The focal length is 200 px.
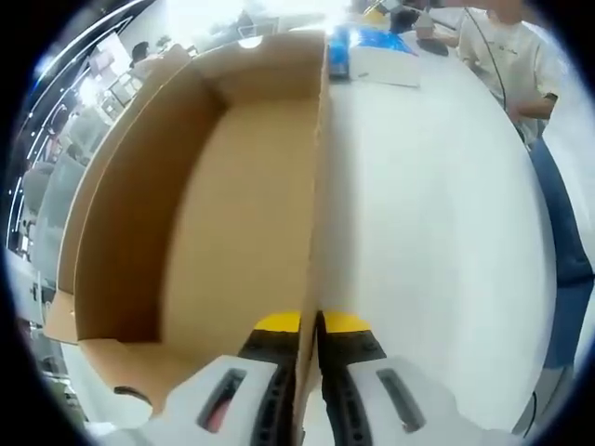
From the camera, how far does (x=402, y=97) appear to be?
0.192 meters

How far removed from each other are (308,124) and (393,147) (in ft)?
0.283

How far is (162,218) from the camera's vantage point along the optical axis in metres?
0.148

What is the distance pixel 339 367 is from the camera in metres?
0.061

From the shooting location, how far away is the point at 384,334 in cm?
11.4

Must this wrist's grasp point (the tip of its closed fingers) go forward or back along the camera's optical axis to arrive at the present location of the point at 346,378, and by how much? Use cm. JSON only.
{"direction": "back", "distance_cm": 7.0}

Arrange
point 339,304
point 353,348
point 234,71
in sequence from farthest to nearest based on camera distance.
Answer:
point 234,71
point 339,304
point 353,348

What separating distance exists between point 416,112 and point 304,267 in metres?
0.213

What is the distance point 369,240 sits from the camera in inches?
5.45

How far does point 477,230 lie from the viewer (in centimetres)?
12.7

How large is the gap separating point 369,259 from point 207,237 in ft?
0.430

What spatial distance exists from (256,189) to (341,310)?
0.385 ft

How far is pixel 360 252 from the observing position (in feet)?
0.447

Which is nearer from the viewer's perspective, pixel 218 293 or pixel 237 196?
pixel 218 293

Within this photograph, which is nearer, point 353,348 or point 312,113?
point 353,348

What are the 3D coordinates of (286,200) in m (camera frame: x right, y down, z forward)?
(-0.017, -0.021, 0.155)

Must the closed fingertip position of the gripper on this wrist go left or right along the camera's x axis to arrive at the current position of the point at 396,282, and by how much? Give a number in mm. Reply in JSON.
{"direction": "right", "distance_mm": 64}

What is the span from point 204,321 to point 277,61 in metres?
0.250

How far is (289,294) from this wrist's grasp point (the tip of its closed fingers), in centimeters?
1.4

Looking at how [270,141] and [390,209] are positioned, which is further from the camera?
[270,141]

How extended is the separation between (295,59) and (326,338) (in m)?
0.230

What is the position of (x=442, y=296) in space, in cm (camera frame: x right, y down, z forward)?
(10.0, 5.2, 11.6)

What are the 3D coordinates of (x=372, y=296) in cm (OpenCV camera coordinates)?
(4.4, 4.8, 12.4)

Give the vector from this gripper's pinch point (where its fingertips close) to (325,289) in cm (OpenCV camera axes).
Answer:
(1.4, -0.8, 0.6)

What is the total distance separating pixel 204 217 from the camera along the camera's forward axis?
0.159 meters

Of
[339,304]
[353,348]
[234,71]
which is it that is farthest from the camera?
[234,71]

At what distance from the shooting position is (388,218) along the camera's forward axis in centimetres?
14.2
